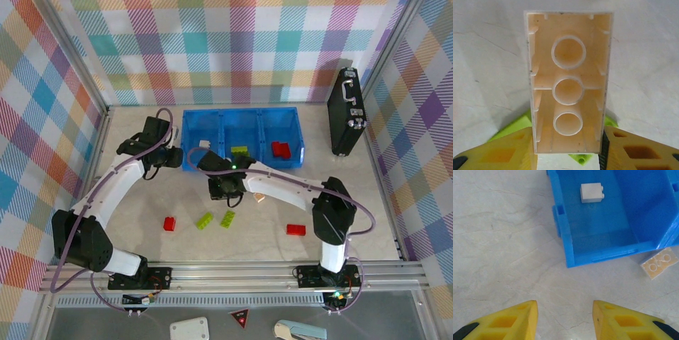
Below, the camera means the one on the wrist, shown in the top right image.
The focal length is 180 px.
Could a parallel gripper set to 8 cm close around the tan brick at (568, 91)?
Yes
What's the depth to the tan brick at (568, 91)? Measure in centimetres. Leave out the unit.
7.2
